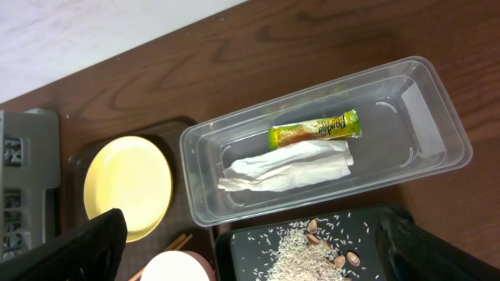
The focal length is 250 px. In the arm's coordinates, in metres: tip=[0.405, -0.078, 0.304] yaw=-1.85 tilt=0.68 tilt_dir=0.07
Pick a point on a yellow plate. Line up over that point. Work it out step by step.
Yellow plate: at (129, 178)
Going straight down, the gripper lands at: (301, 201)
Offset right in the image: about -0.316 m
Offset up in the image: about 0.037 m
Image right, in the arm's axes = (cos(yaw), sin(yaw)) = (cos(-1.85), sin(-1.85)) = (-0.276, -0.961)
Image up, in the arm's axes = (-sin(yaw), cos(yaw)) = (0.961, -0.276)
Move = offset right * image right + offset up * image up = -0.316 * (-0.276, -0.961) + 0.037 * (0.961, -0.276) = (0.123, 0.293) m
Goal = tip + move = (0.405, -0.078) + (0.123, 0.293) = (0.528, 0.215) m
Length of the move = sqrt(0.123^2 + 0.293^2) = 0.318 m
Already lined up (within 0.02 m)? 0.318 >= 0.02, so no
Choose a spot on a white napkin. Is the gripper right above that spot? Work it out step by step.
White napkin: at (309, 162)
Going straight down, the gripper lands at: (301, 201)
Offset right in the image: about 0.014 m
Offset up in the image: about 0.055 m
Image right, in the arm's axes = (cos(yaw), sin(yaw)) = (cos(-1.85), sin(-1.85)) = (-0.276, -0.961)
Image up, in the arm's axes = (-sin(yaw), cos(yaw)) = (0.961, -0.276)
Move = offset right * image right + offset up * image up = 0.014 * (-0.276, -0.961) + 0.055 * (0.961, -0.276) = (0.049, -0.029) m
Goal = tip + move = (0.405, -0.078) + (0.049, -0.029) = (0.454, -0.107) m
Length of the move = sqrt(0.049^2 + (-0.029)^2) = 0.057 m
Lined up (within 0.02 m)? 0.057 >= 0.02, so no
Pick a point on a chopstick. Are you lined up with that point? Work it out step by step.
Chopstick: at (183, 239)
Going straight down, the gripper lands at: (301, 201)
Offset right in the image: about -0.198 m
Offset up in the image: about -0.064 m
Image right, in the arm's axes = (cos(yaw), sin(yaw)) = (cos(-1.85), sin(-1.85)) = (-0.276, -0.961)
Image up, in the arm's axes = (-sin(yaw), cos(yaw)) = (0.961, -0.276)
Move = offset right * image right + offset up * image up = -0.198 * (-0.276, -0.961) + (-0.064) * (0.961, -0.276) = (-0.007, 0.208) m
Goal = tip + move = (0.405, -0.078) + (-0.007, 0.208) = (0.398, 0.130) m
Length of the move = sqrt((-0.007)^2 + 0.208^2) = 0.208 m
Lined up (within 0.02 m)? 0.208 >= 0.02, so no
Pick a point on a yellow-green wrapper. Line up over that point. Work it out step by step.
Yellow-green wrapper: at (341, 126)
Going straight down, the gripper lands at: (301, 201)
Offset right in the image: about 0.061 m
Offset up in the image: about 0.108 m
Image right, in the arm's axes = (cos(yaw), sin(yaw)) = (cos(-1.85), sin(-1.85)) = (-0.276, -0.961)
Image up, in the arm's axes = (-sin(yaw), cos(yaw)) = (0.961, -0.276)
Move = offset right * image right + offset up * image up = 0.061 * (-0.276, -0.961) + 0.108 * (0.961, -0.276) = (0.087, -0.088) m
Goal = tip + move = (0.405, -0.078) + (0.087, -0.088) = (0.492, -0.166) m
Length of the move = sqrt(0.087^2 + (-0.088)^2) = 0.124 m
Already lined up (within 0.02 m)? 0.124 >= 0.02, so no
